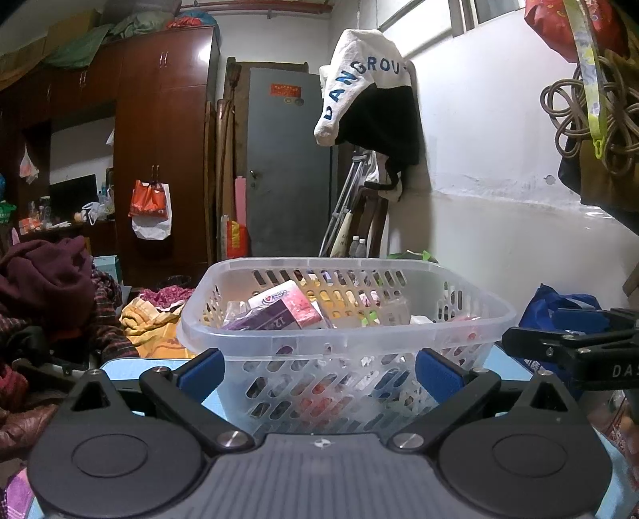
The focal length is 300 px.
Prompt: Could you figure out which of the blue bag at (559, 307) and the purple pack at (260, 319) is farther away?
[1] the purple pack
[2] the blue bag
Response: 2

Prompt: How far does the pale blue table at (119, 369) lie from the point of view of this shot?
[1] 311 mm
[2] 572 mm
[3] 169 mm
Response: 1

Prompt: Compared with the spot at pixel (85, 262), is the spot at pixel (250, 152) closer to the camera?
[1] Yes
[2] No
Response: 2

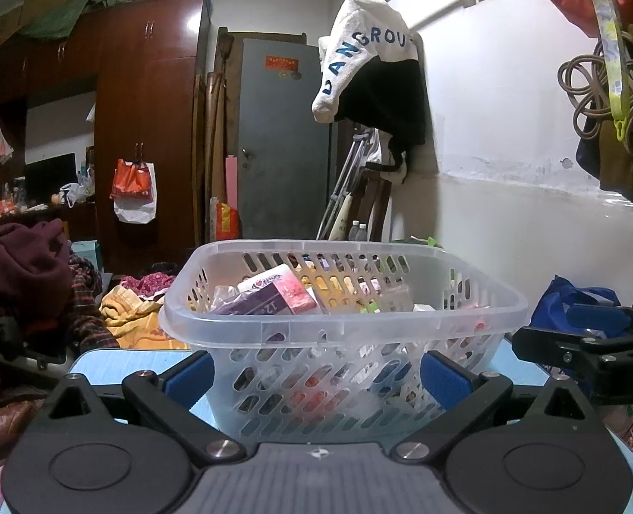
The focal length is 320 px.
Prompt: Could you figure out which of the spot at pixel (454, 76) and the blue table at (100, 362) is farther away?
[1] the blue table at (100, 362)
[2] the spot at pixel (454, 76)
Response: 2

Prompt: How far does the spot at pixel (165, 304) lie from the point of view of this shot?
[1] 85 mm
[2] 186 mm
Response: 2

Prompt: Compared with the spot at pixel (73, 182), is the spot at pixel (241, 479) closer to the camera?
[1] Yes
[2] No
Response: 1

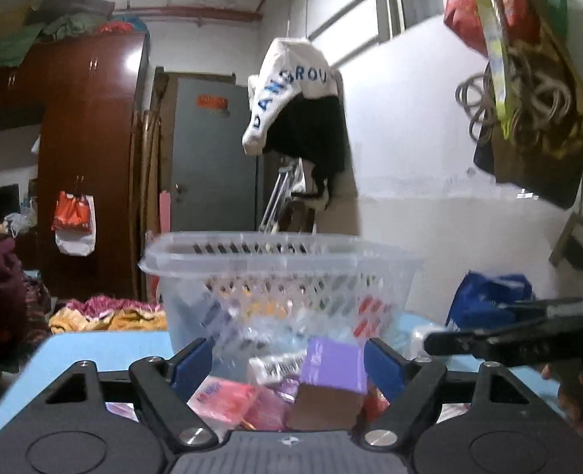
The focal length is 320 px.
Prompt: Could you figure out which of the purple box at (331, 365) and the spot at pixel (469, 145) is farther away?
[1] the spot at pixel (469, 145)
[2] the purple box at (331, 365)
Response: 1

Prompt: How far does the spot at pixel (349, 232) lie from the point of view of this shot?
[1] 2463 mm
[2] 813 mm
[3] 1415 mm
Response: 3

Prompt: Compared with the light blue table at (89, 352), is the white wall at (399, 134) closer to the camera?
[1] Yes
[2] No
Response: 2

